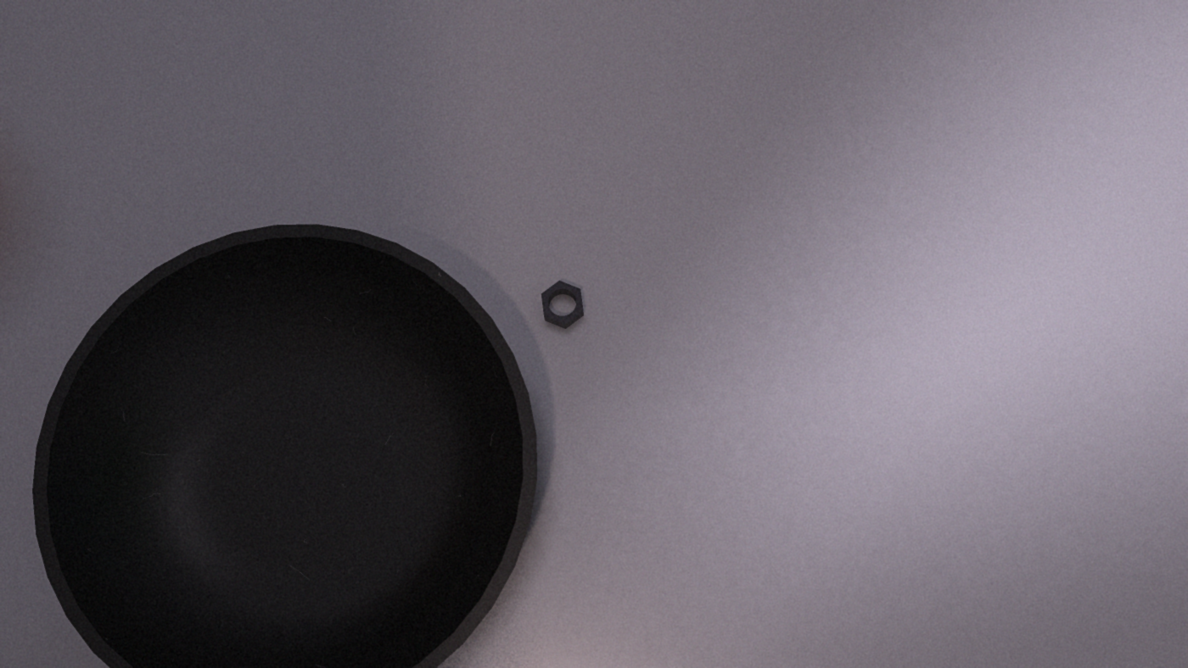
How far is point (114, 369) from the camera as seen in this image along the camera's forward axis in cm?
24.4

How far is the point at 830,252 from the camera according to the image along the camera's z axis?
0.894 ft

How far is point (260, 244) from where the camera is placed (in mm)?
244

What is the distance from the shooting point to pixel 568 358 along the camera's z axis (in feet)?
0.875

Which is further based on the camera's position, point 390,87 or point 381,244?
point 390,87

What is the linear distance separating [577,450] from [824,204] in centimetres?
8.7

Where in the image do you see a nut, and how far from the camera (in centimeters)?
(557, 291), 26.7 centimeters

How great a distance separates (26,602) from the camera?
254 mm

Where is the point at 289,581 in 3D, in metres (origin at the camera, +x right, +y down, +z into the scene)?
(-0.070, 0.057, 0.251)

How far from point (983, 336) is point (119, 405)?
8.00 inches

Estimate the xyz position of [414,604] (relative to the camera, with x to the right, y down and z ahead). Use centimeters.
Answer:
(-4.0, 6.0, 24.2)

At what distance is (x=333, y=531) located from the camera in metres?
0.253

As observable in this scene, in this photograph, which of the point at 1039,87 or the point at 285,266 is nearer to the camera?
the point at 285,266

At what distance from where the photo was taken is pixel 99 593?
0.231 m

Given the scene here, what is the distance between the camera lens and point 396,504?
25.5cm

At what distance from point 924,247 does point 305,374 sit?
0.507 ft

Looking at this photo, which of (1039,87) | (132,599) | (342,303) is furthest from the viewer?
(1039,87)
